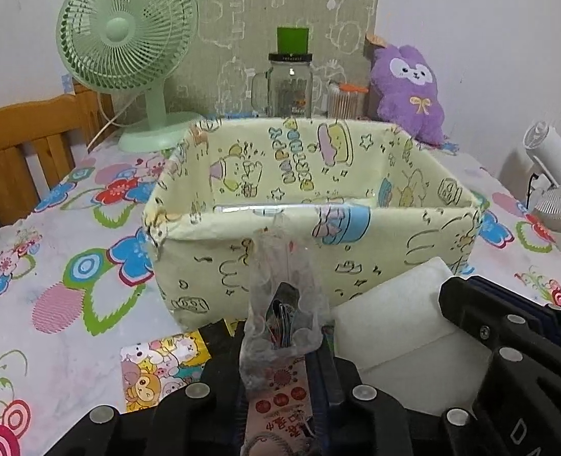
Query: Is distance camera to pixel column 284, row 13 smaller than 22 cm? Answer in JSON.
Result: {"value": false}
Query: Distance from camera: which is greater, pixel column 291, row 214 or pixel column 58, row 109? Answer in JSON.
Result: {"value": "pixel column 58, row 109"}
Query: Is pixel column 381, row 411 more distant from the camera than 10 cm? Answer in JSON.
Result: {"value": false}
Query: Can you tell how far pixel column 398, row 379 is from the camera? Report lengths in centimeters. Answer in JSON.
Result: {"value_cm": 11.1}
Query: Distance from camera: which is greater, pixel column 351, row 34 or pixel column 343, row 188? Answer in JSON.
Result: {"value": "pixel column 351, row 34"}
